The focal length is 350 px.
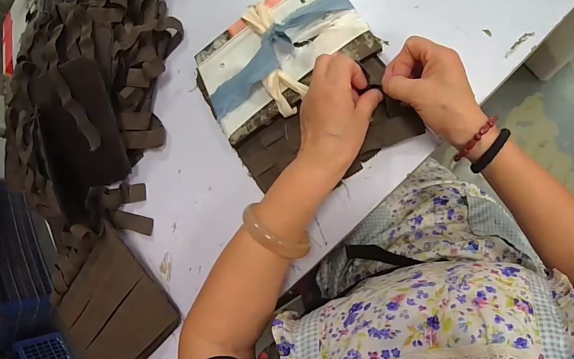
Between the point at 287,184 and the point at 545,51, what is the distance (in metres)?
0.825

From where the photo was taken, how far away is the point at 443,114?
0.259 meters

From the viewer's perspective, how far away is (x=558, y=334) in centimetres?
16.5

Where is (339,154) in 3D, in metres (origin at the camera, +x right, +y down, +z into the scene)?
(0.046, -0.022, 0.300)

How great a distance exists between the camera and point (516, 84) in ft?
2.760

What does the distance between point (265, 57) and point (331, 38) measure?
7.5cm

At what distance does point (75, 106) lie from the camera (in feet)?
1.338

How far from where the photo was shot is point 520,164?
0.777 ft

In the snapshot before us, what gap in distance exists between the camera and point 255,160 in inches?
15.71

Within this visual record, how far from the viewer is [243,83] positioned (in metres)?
0.381

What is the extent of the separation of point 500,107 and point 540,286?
2.827 feet

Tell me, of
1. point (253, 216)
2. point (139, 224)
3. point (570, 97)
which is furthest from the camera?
point (570, 97)

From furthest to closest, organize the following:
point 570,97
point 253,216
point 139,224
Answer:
point 570,97 → point 139,224 → point 253,216

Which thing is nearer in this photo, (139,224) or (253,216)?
(253,216)

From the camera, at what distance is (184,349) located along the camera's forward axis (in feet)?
0.962

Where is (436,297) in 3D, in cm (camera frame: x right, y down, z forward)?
(10.4, 8.4, 21.8)

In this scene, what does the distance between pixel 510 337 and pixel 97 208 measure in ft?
1.834

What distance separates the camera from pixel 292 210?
0.999ft

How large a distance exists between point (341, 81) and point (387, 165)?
0.099 meters

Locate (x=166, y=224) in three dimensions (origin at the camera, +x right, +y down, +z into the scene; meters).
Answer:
(-0.168, 0.059, 0.455)

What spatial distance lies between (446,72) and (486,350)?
21.8cm

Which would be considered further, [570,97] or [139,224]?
[570,97]
